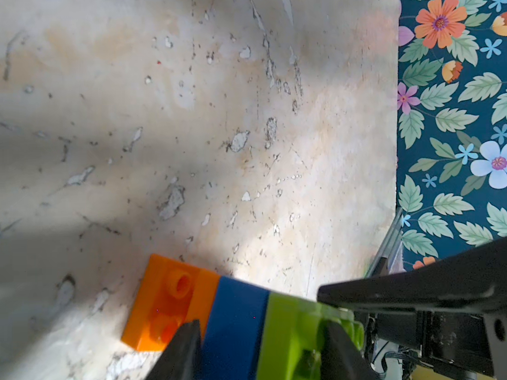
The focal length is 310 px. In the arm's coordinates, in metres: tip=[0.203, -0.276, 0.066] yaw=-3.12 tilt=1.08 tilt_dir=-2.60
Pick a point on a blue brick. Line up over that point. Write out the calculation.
Blue brick: at (233, 344)
Going straight down, the gripper lands at: (263, 337)
Error right in the picture ~ -0.009 m
Error up in the picture ~ 0.000 m
Picture right, in the arm's axes = (cos(yaw), sin(yaw)) = (cos(-3.12), sin(-3.12)) = (-1.000, -0.022)
Picture up, in the arm's axes = (-sin(yaw), cos(yaw)) = (0.022, -1.000)
Move = error right * picture right + error up * picture up = -0.009 * (-1.000, -0.022) + 0.000 * (0.022, -1.000) = (0.009, 0.000) m
Goal = tip + move = (0.203, -0.276) + (0.009, 0.000) = (0.212, -0.276) m
Length of the move = sqrt(0.009**2 + 0.000**2) = 0.009 m
Lined up already (within 0.02 m)? 0.009 < 0.02, so yes
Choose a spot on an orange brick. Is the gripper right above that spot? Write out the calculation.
Orange brick: at (167, 305)
Going straight down, the gripper lands at: (263, 337)
Error right in the picture ~ -0.004 m
Error up in the picture ~ 0.001 m
Picture right, in the arm's axes = (cos(yaw), sin(yaw)) = (cos(-3.12), sin(-3.12)) = (-1.000, -0.022)
Picture up, in the arm's axes = (-sin(yaw), cos(yaw)) = (0.022, -1.000)
Move = error right * picture right + error up * picture up = -0.004 * (-1.000, -0.022) + 0.001 * (0.022, -1.000) = (0.004, -0.001) m
Goal = tip + move = (0.203, -0.276) + (0.004, -0.001) = (0.207, -0.277) m
Length of the move = sqrt(0.004**2 + (-0.001)**2) = 0.004 m
Lined up (within 0.02 m)? 0.004 < 0.02, so yes
